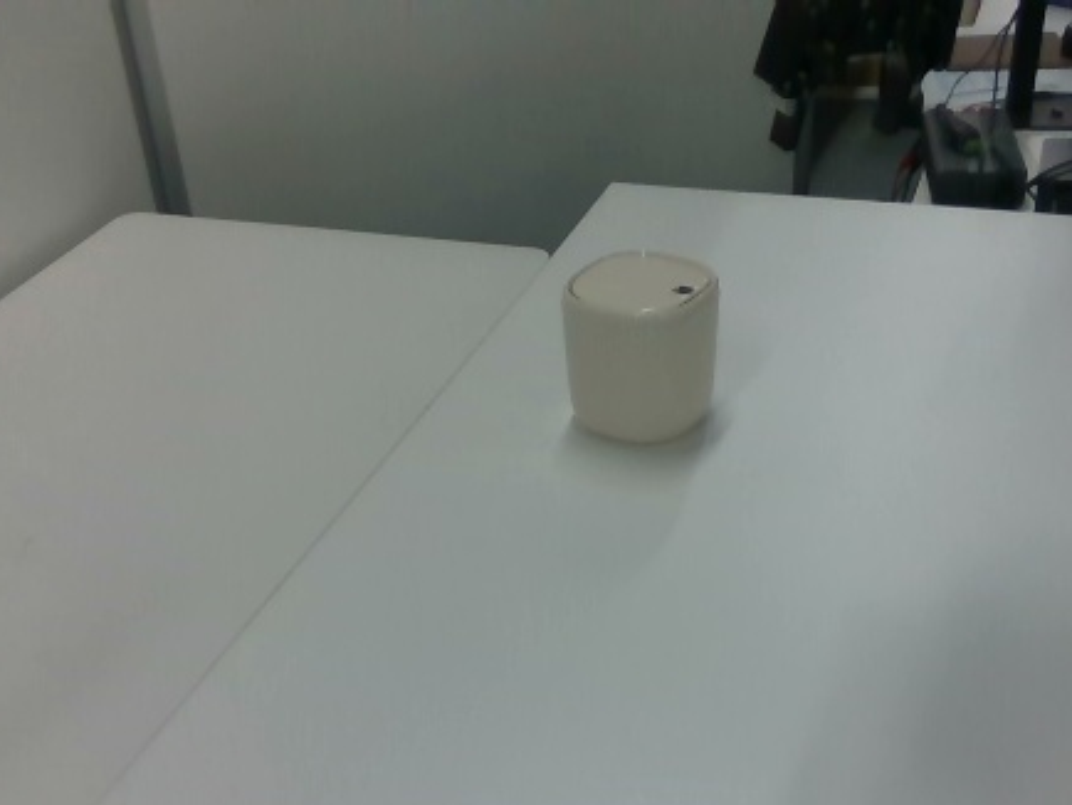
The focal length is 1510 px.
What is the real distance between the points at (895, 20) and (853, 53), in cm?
3.4
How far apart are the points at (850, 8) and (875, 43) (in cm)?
3.9
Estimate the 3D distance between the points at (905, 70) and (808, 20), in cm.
10.8
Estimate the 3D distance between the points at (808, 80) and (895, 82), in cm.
9.4
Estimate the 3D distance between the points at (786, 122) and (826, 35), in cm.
5.9
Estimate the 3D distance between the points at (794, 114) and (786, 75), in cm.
3.7
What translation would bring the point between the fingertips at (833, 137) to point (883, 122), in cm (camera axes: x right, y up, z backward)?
3.8, 1.5, -1.5
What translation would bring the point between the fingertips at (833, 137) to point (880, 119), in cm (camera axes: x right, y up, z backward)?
3.7, 1.7, -1.7
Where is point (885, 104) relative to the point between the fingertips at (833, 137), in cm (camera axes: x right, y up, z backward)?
3.8, 2.5, -0.9
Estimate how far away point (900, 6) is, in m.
0.985
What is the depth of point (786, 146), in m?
1.019
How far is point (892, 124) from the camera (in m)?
1.055
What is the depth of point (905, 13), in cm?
98.0
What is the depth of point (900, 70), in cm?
103.8
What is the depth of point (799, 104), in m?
0.998
